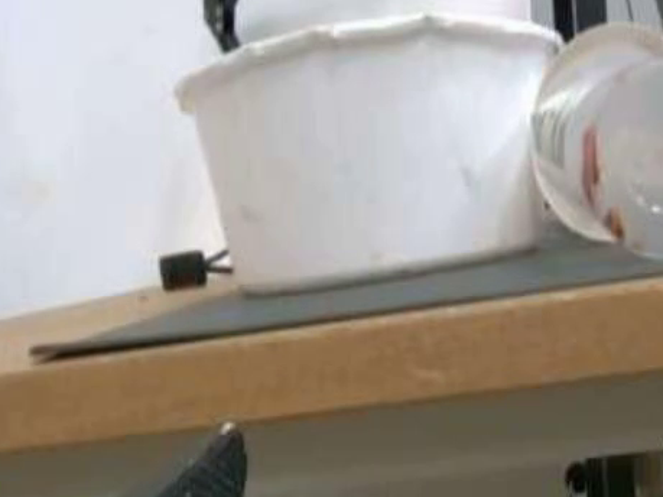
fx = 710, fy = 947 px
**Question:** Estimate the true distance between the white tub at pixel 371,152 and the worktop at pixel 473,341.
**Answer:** Approx. 13.5 cm

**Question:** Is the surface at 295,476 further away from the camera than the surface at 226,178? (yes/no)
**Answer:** No

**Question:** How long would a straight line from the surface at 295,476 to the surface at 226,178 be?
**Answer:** Approx. 12.7 cm

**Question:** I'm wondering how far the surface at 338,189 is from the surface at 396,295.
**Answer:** Approx. 7.7 cm

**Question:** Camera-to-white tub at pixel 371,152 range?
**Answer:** Approx. 34.0 cm

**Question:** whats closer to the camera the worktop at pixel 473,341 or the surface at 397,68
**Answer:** The worktop at pixel 473,341

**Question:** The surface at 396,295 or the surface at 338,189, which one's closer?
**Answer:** The surface at 396,295

